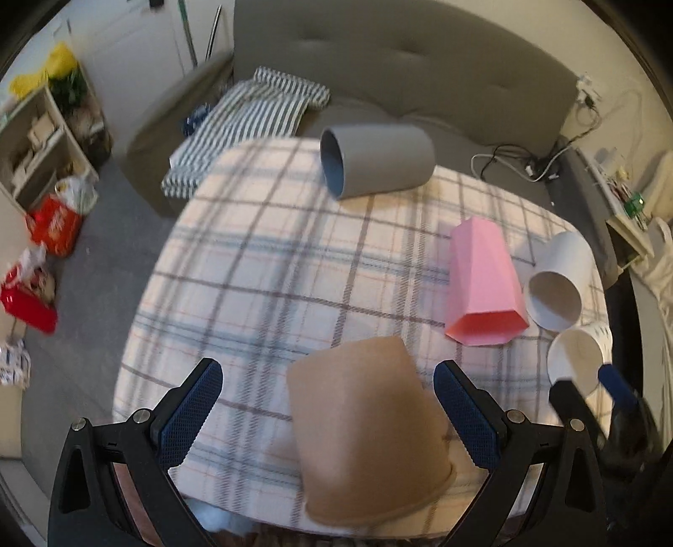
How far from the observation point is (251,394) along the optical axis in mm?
172

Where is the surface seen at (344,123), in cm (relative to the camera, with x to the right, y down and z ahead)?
(5.1, -47.0, 63.0)

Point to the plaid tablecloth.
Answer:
[261,261]

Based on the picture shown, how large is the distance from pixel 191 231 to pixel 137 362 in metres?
0.134

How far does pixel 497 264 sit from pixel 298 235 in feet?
0.551

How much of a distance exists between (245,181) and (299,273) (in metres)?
0.130

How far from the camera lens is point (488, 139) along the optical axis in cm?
63.7

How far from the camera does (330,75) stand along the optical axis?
61.0cm

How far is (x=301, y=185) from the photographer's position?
0.254 metres

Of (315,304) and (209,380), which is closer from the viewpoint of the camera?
(209,380)

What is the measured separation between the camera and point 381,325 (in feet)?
0.651

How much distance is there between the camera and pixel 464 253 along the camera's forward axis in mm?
182

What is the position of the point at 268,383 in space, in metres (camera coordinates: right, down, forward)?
(-0.043, 0.069, 0.177)

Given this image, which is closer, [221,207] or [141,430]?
[141,430]

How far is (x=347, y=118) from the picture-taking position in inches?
25.31

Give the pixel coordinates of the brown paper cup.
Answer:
[370,438]

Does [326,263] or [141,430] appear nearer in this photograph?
[141,430]

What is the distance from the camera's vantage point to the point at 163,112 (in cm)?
47.8

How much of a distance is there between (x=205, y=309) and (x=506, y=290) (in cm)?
22.8
